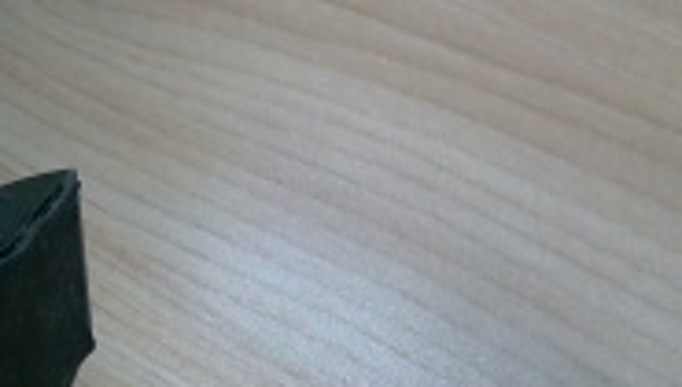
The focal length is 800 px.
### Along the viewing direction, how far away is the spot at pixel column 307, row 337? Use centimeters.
Approximately 15.1 cm

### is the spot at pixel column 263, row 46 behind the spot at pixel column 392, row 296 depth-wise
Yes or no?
Yes

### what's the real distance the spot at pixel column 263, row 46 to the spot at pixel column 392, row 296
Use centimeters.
Approximately 6.6 cm

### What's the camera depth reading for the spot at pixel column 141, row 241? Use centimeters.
Approximately 16.2 cm

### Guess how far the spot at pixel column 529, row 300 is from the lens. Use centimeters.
Approximately 15.1 cm

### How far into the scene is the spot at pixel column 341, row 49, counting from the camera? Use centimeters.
Approximately 17.9 cm

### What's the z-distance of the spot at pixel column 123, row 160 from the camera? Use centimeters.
Approximately 17.1 cm

